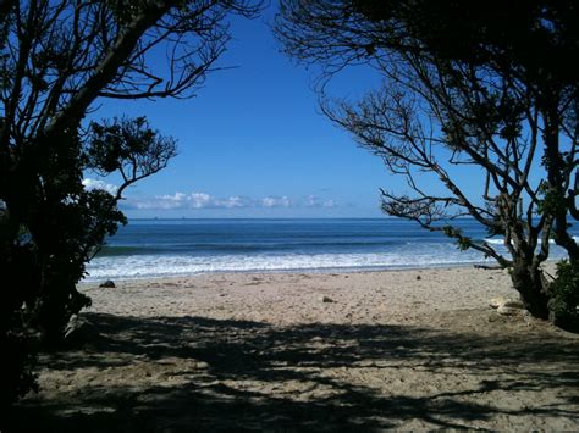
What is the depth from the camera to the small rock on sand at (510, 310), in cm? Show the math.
Edge pixels: (496, 309), (521, 309)
Real size parallel to the image plane ≈ 43.1 cm
Size in pixels = 521 − 496 = 25 px
Focal length ≈ 500 px
Depth = focal length × real size ÷ size in pixels = 500 × 43.1 ÷ 25 = 862.0 cm
